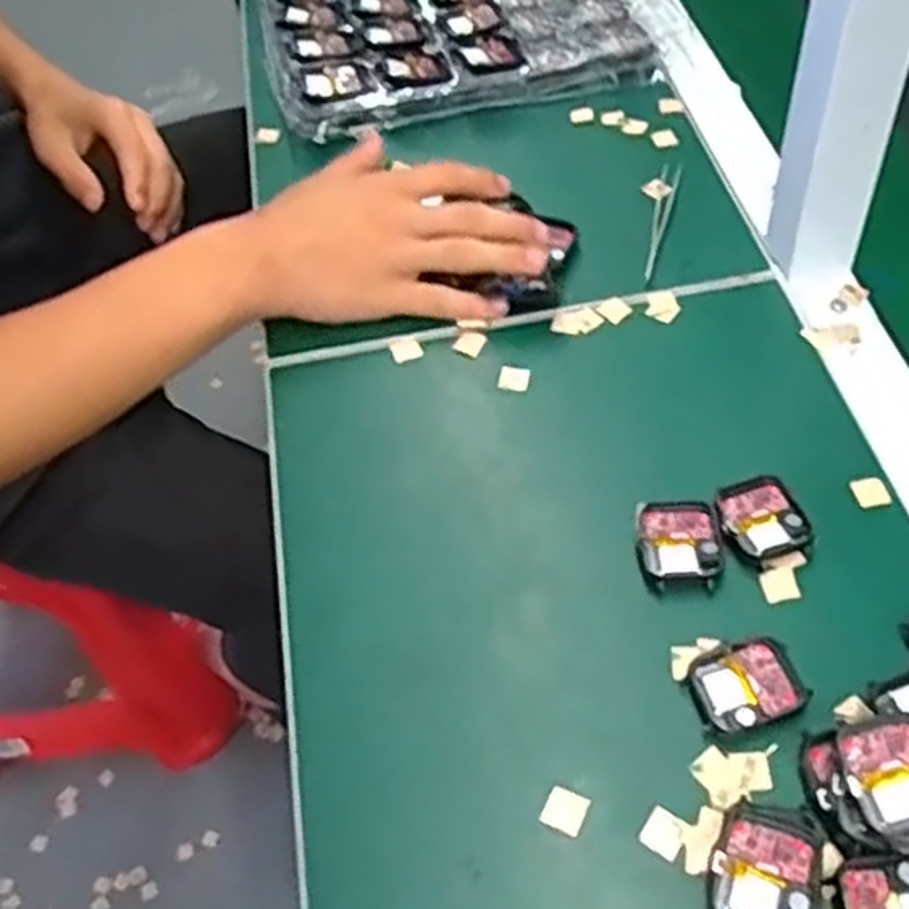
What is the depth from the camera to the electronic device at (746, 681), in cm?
43.5
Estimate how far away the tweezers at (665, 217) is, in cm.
63.7
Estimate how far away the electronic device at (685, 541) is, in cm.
48.2
